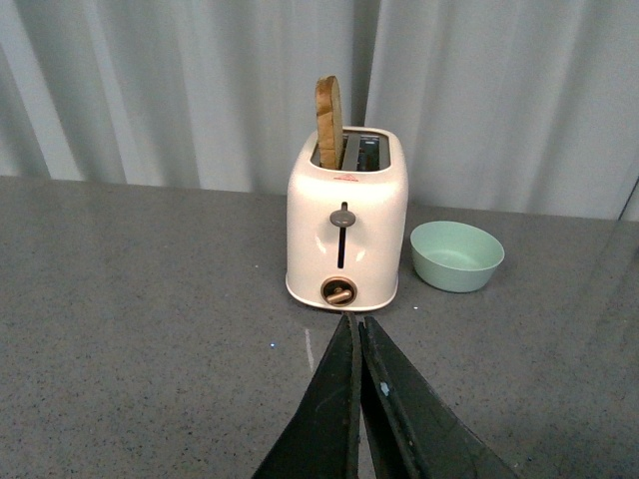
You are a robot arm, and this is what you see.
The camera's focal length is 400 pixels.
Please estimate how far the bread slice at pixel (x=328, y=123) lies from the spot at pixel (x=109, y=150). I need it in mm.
Around 529 millimetres.
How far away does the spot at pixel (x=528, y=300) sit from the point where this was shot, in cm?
Close to 49.6 centimetres.
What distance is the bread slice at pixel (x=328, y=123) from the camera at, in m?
The camera is 0.420 metres from the bread slice at pixel (x=328, y=123).
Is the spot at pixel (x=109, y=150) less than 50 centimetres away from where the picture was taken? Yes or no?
No
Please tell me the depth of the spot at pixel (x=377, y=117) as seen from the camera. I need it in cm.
Close to 63.2 centimetres.
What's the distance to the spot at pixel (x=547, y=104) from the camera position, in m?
Approximately 0.612 metres.
